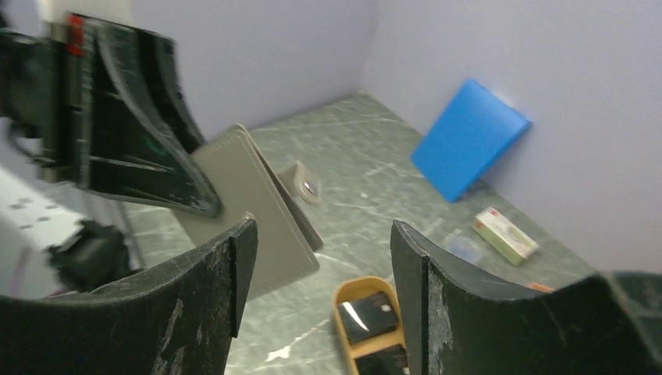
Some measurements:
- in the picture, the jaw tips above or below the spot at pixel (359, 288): Above.
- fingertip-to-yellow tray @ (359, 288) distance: 17.3 in.
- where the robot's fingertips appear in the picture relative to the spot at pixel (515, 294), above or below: Above.
